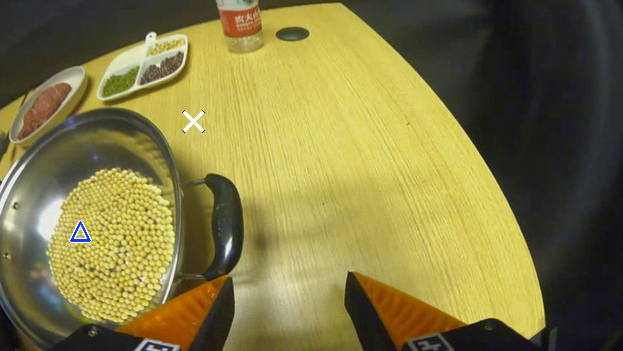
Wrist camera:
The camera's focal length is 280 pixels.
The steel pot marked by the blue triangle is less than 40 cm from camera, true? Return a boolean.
true

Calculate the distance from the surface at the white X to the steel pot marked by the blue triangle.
approximately 19 cm

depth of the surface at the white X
approximately 29 cm

